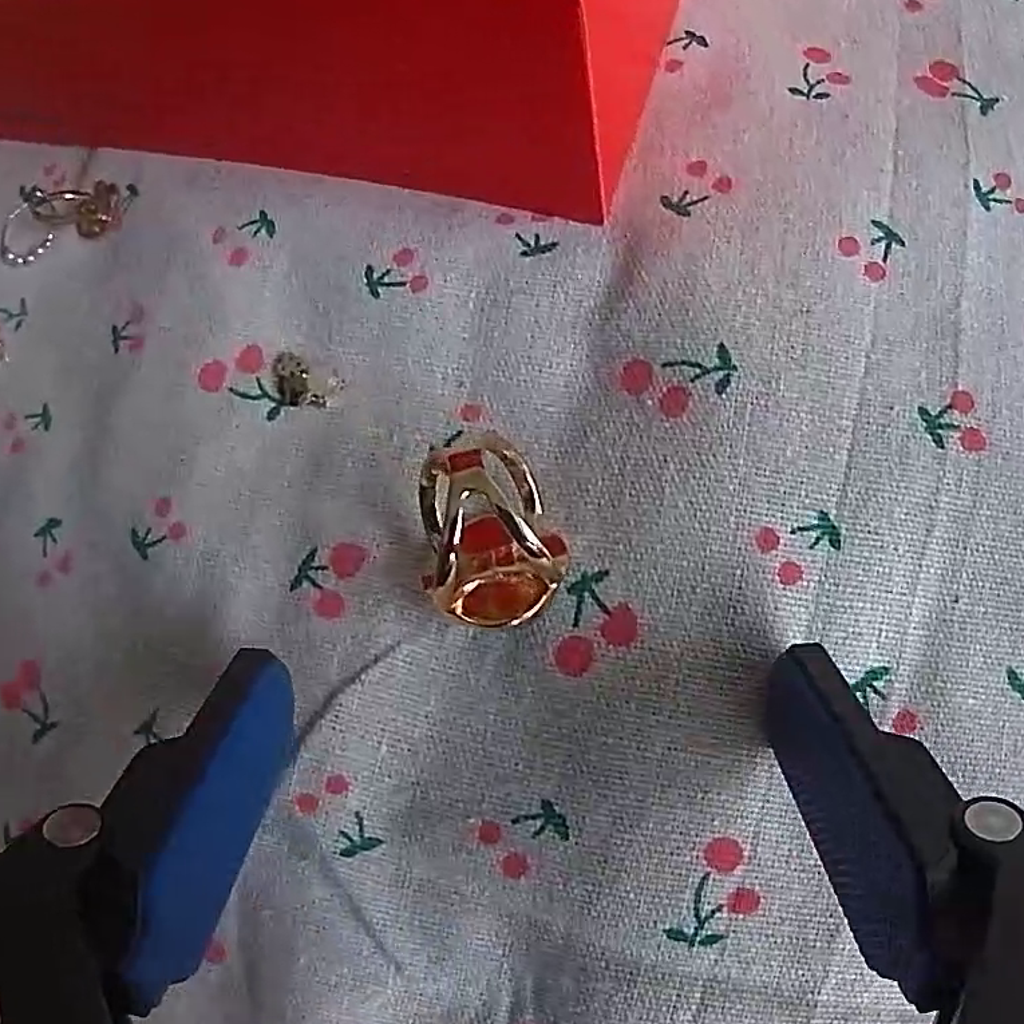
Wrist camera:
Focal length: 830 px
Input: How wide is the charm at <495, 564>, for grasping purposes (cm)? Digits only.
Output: 1.8
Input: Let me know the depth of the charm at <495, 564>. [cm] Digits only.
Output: 12.0
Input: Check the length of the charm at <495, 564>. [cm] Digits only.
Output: 3.0
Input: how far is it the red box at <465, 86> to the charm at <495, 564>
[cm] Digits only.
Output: 7.1
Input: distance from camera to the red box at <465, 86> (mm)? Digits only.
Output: 115
